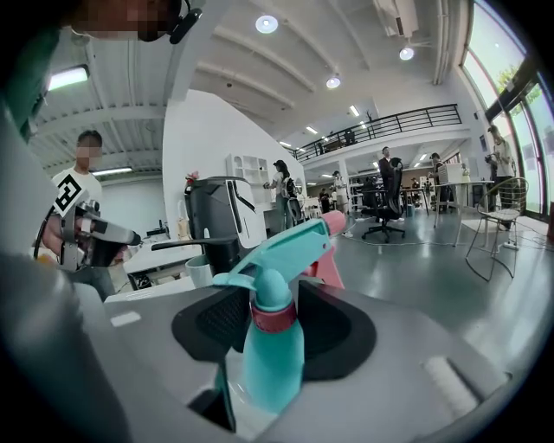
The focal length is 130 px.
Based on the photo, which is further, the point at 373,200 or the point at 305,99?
the point at 305,99

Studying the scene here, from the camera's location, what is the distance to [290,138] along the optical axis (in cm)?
692.8

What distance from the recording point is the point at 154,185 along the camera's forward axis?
10.752 ft

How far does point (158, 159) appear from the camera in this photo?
269.5 centimetres

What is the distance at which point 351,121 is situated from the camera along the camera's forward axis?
5.386m

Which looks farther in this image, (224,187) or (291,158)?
(291,158)

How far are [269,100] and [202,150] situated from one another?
4.962 metres

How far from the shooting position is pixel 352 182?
484.3 cm

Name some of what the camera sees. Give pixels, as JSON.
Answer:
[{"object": "spray bottle", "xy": [265, 346]}]

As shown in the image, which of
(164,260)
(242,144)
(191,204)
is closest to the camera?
(164,260)

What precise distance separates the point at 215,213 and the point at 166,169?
0.875m

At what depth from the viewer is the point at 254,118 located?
5.637m

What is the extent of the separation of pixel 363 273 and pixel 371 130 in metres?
5.435

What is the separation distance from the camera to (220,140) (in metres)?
2.310

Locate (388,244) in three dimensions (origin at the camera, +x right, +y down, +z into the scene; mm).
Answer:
(1403, 340, 1317)

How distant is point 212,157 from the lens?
2272 millimetres

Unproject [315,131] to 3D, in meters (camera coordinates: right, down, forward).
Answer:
(2.258, -4.786, 6.439)

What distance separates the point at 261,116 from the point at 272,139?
3805 mm
